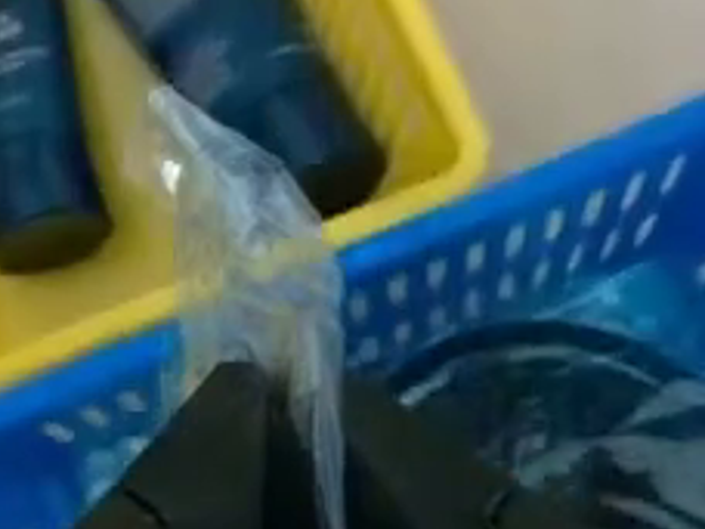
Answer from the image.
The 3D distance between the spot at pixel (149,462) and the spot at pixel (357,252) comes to 0.09 m.
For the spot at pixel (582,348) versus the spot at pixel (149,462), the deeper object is the spot at pixel (582,348).
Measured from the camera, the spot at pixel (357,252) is 0.17 m away.
